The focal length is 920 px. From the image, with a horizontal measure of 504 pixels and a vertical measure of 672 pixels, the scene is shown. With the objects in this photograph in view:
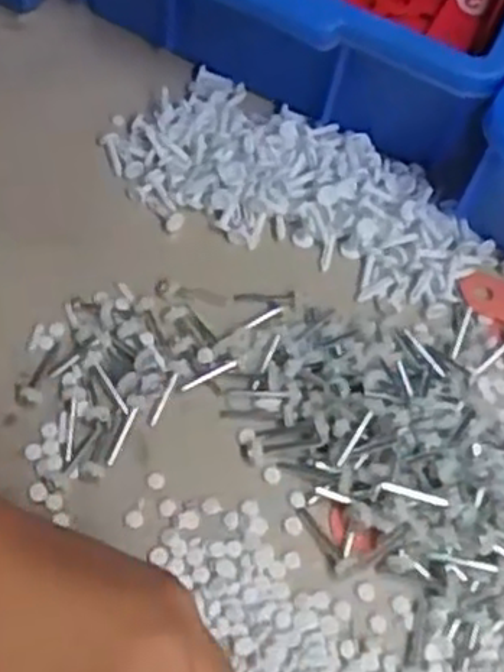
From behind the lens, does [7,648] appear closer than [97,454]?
Yes

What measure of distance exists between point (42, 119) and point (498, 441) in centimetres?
28.2

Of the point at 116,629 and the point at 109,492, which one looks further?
the point at 109,492

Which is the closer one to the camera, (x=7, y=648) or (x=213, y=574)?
(x=7, y=648)

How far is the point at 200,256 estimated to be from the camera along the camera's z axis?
0.461m

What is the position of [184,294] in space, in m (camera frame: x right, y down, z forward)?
(-0.033, -0.021, 0.449)

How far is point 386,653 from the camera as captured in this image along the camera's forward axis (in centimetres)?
39.5

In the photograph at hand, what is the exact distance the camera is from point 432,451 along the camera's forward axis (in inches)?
16.27

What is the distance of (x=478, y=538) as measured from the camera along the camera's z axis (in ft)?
1.322

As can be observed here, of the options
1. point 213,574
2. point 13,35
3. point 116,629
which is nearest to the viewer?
point 116,629

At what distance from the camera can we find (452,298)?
0.459 meters

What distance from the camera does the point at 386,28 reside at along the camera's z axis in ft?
1.337

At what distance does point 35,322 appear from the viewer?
43.4 centimetres

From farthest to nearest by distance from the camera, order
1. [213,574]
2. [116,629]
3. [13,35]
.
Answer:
[13,35] > [213,574] > [116,629]

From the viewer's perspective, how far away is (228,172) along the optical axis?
0.465 meters

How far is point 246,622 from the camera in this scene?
393mm

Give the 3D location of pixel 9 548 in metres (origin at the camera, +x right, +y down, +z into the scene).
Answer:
(-0.080, 0.068, 0.310)

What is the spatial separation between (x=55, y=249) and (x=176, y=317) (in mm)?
70

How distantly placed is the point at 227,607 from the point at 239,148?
217mm

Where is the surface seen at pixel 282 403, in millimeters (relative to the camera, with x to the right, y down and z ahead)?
(13, 29, 430)

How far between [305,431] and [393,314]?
75mm

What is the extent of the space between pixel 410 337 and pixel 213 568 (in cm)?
14.1

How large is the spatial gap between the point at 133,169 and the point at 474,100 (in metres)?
0.173
